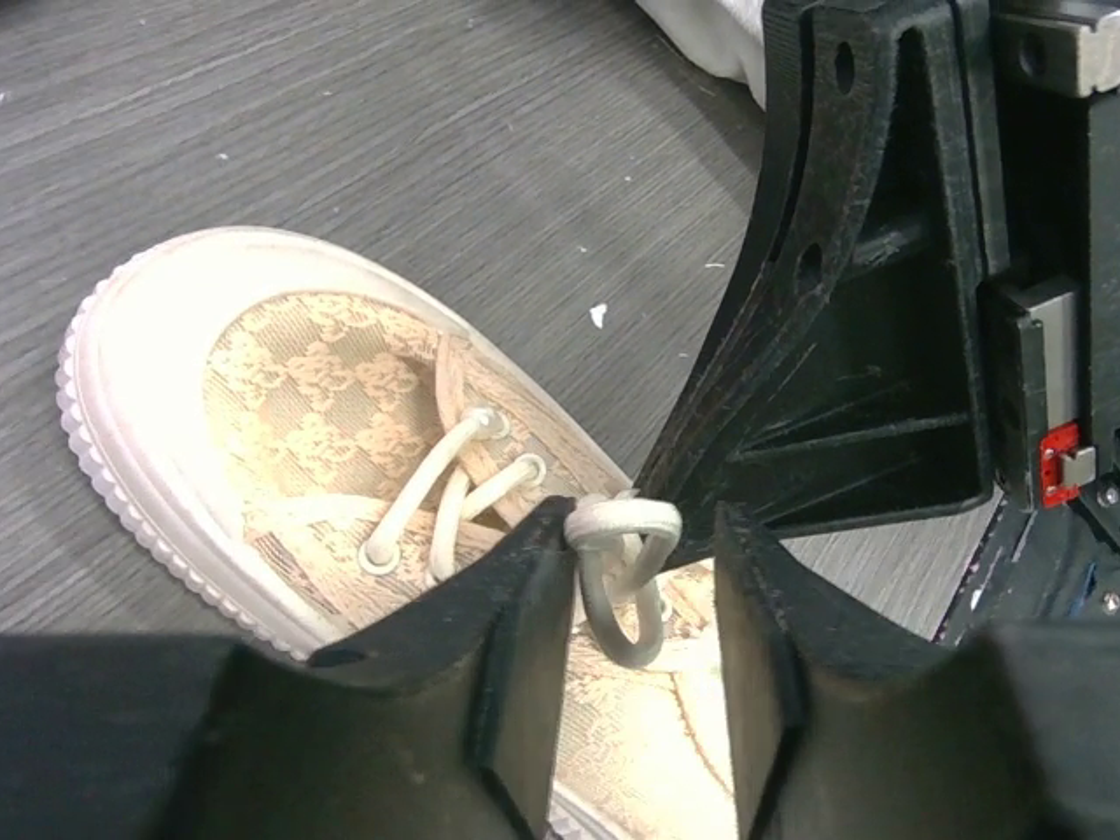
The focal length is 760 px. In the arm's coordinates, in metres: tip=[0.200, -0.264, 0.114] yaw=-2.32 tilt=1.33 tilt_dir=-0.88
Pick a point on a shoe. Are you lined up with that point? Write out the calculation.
Shoe: at (280, 389)
Where the gripper would land, going straight down: (635, 518)
Error right in the picture ≈ -0.068 m
Error up in the picture ≈ 0.036 m
Picture right, in the arm's axes = (cos(yaw), sin(yaw)) = (cos(-2.32), sin(-2.32)) = (-0.681, -0.732)
Picture up, in the arm's axes = (-sin(yaw), cos(yaw)) = (0.732, -0.681)
Move = error right × picture right + error up × picture up = -0.068 × (-0.681, -0.732) + 0.036 × (0.732, -0.681) = (0.073, 0.025) m
Goal = tip + move = (0.200, -0.264) + (0.073, 0.025) = (0.273, -0.239) m
Length of the move = √(0.073² + 0.025²) = 0.077 m
Lined up (within 0.02 m)? 0.077 ≥ 0.02, so no
